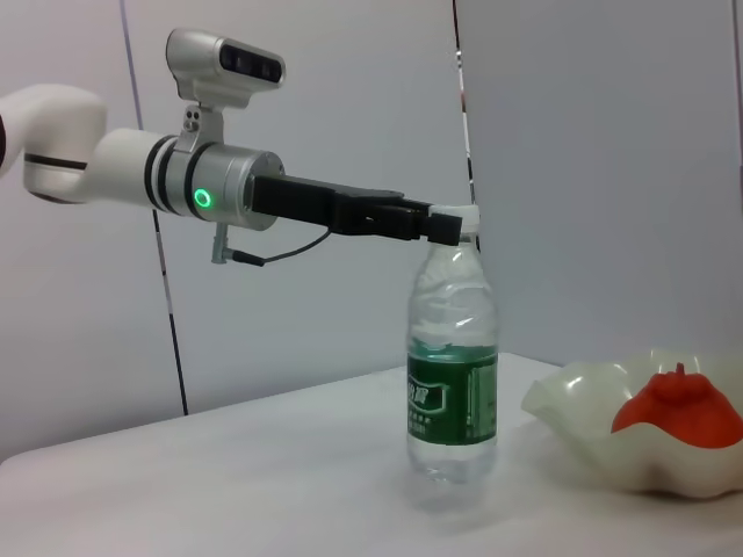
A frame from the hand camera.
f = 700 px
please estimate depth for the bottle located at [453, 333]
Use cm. 45 cm
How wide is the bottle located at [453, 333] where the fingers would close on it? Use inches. 2 in
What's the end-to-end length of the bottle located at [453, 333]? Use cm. 18 cm
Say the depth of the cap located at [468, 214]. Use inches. 18 in
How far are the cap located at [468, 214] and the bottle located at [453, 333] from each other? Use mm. 78 mm
